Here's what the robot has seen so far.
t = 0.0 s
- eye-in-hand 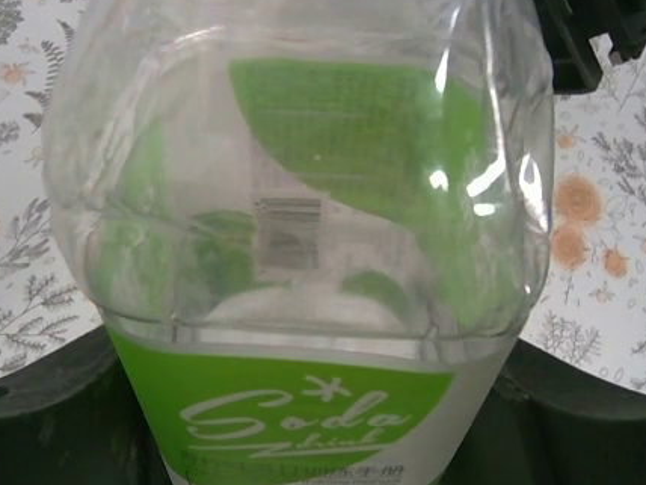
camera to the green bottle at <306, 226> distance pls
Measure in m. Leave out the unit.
0.060
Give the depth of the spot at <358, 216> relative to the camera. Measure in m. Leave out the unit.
0.060
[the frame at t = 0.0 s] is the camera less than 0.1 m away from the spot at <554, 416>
Yes.
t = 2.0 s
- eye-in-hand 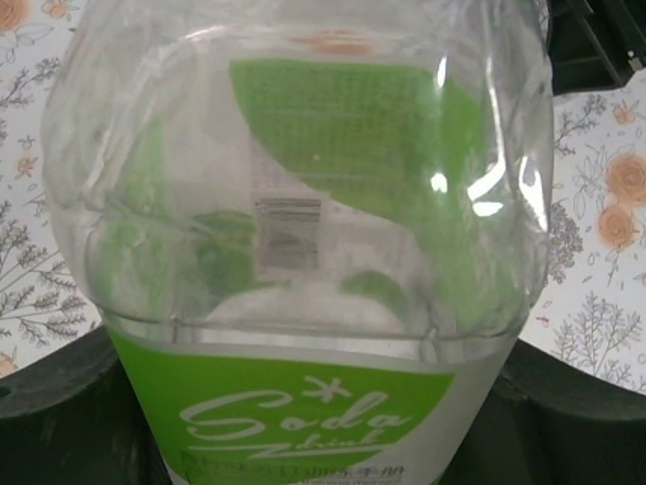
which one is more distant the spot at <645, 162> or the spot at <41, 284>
spot at <645, 162>
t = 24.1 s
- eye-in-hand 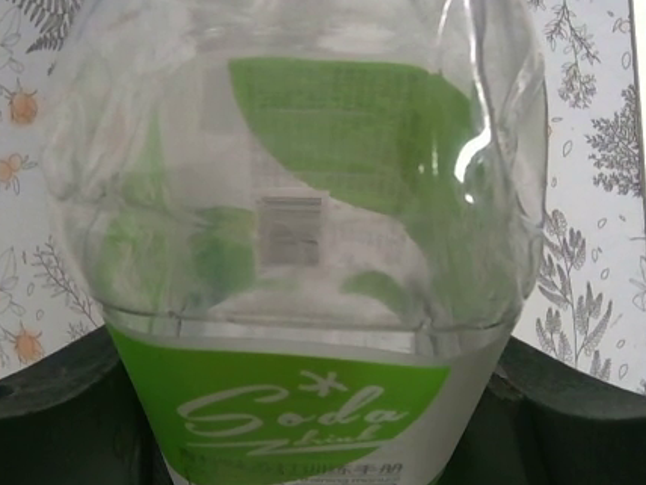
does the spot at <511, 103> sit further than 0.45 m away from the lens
No.
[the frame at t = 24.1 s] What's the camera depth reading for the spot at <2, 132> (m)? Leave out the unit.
0.337
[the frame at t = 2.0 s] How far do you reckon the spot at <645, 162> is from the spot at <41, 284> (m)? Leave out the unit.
0.443
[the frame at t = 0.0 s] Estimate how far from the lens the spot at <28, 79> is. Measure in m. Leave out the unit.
0.428
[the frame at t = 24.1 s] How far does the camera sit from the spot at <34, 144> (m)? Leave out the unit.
0.334
